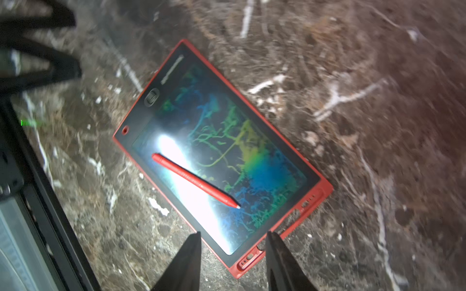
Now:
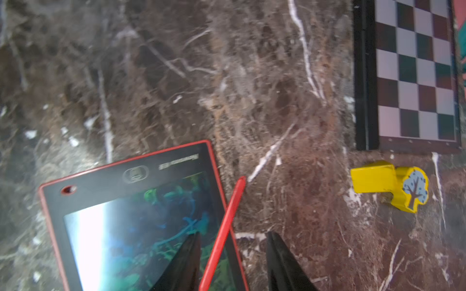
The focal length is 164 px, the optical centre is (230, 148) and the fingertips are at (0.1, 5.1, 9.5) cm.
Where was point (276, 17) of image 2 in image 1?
out of view
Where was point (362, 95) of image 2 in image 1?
out of view
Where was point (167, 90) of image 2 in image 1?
[147, 16]
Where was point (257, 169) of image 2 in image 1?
[246, 21]
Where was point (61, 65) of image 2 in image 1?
[89, 50]
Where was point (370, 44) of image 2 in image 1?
out of view
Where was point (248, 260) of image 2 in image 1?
[277, 105]
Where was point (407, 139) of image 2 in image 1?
out of view
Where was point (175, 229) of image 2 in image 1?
[196, 118]
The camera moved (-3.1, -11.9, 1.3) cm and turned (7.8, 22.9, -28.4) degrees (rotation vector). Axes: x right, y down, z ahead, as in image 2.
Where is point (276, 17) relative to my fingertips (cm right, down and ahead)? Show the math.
In image 1: out of view, so can't triangulate
Depth: about 20.2 cm
Right of the camera: about 5.6 cm
Down from the camera: about -15.1 cm
From the fingertips = (right, down, depth) - fingertips = (5.6, -15.1, 20.2) - (0.1, 5.1, 9.5) = (5.5, -20.2, 10.7) cm
Would closing now pinch that exact spot? no
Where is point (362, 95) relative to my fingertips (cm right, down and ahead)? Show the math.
In image 1: out of view, so can't triangulate
Depth: about 20.8 cm
Right of the camera: about 16.8 cm
Down from the camera: about -6.4 cm
From the fingertips = (right, down, depth) - fingertips = (16.8, -6.4, 20.8) - (0.1, 5.1, 9.5) = (16.7, -11.5, 11.3) cm
Would closing now pinch that exact spot? no
